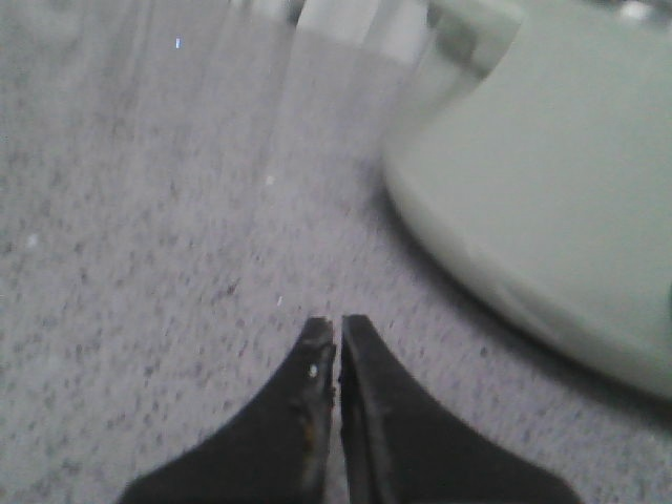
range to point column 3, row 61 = 27 centimeters
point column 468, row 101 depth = 21 centimeters
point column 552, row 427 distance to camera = 19 centimeters
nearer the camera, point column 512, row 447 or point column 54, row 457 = point column 54, row 457
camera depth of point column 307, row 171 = 29 centimeters
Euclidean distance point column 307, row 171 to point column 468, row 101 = 11 centimeters
